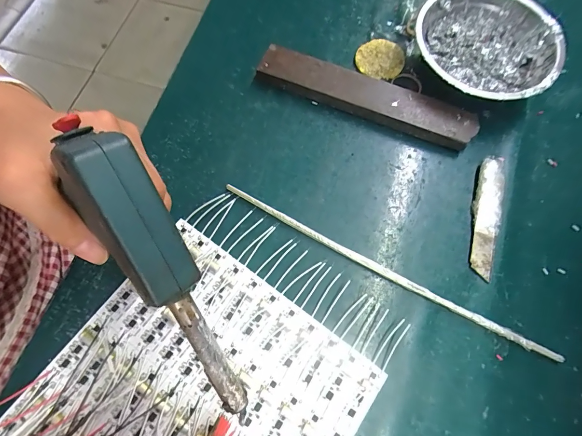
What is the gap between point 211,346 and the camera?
0.577ft

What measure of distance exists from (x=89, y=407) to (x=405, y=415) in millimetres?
216

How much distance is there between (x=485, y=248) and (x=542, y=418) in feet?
0.395

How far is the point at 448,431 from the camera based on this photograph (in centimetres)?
22.2

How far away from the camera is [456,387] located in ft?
0.757

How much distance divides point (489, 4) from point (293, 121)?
202 mm

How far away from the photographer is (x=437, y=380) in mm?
232

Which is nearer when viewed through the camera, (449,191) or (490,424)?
(490,424)

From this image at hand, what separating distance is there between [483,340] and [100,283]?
29.0 cm

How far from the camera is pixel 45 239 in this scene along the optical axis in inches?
12.97

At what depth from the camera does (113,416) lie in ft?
0.720

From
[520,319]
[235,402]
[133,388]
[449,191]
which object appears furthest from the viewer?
[449,191]

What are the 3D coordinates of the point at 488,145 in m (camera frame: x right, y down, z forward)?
(0.174, -0.064, 0.287)

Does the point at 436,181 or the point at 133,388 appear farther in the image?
the point at 436,181

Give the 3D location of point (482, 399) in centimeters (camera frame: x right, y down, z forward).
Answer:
(13.5, 12.7, 22.9)

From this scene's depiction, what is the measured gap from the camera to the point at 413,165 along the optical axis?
0.281 m

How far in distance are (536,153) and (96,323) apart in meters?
0.383

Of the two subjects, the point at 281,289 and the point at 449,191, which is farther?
the point at 449,191

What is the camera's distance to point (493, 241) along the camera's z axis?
25.8cm

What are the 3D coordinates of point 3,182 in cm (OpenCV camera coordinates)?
(-14.9, -1.9, 16.9)

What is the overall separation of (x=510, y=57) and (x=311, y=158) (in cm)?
20.3

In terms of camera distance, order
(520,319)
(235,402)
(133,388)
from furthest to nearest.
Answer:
1. (520,319)
2. (133,388)
3. (235,402)

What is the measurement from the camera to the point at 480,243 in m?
0.258
